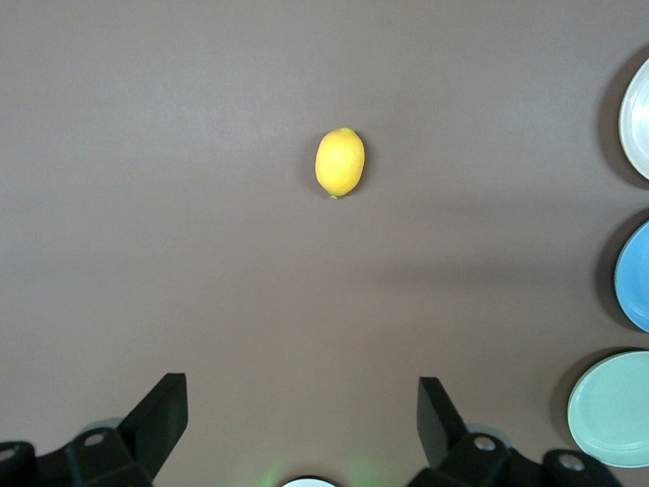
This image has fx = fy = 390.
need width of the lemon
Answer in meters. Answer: 0.063m.
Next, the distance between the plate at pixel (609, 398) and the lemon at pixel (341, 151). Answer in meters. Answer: 0.558m.
